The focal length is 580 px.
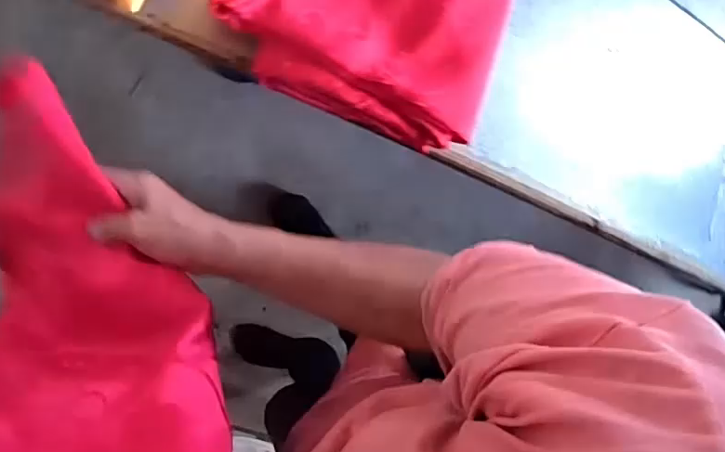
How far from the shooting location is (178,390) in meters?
0.361

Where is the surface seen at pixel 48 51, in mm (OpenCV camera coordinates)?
(-731, -393, 1149)

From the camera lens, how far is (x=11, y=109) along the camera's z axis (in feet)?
1.439

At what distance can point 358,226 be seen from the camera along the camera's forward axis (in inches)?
53.63

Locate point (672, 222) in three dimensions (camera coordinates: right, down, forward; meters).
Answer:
(0.457, 0.014, 0.756)

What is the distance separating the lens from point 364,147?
129.3cm

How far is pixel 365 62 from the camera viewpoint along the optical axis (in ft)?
1.813

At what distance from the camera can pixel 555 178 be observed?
69.2cm

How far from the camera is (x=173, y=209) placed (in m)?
0.409

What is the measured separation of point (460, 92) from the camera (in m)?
0.591

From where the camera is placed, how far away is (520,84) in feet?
2.224

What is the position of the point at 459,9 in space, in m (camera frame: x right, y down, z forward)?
(0.109, -0.227, 0.579)
